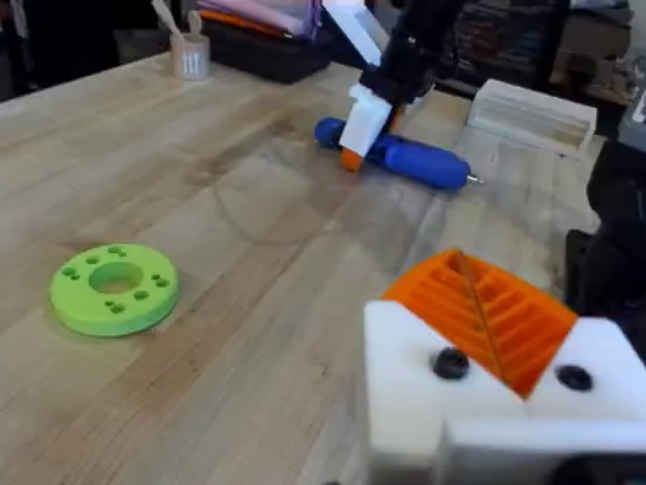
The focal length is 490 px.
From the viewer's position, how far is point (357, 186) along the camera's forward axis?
584 millimetres

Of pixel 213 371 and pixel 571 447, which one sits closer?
pixel 571 447

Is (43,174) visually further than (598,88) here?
No

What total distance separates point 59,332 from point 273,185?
277 millimetres

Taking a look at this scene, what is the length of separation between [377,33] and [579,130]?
40.3cm

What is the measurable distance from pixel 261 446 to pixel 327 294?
0.151m

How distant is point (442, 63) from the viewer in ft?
1.786

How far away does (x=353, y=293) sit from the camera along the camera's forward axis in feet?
1.404

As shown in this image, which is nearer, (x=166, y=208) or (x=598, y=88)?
(x=166, y=208)

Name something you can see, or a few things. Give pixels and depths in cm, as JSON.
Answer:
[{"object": "holder", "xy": [532, 121], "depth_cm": 78.1}]

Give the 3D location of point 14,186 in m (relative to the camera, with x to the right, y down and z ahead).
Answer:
(-0.302, -0.055, 0.491)

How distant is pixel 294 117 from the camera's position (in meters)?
0.724

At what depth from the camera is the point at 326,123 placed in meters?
0.639

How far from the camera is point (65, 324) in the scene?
35.6cm

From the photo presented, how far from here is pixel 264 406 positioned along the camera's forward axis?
32.5 centimetres

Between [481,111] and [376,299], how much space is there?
0.503 metres

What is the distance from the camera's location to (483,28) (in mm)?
1668

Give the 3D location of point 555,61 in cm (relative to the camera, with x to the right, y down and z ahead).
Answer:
(82.9, -64.5, 172.9)
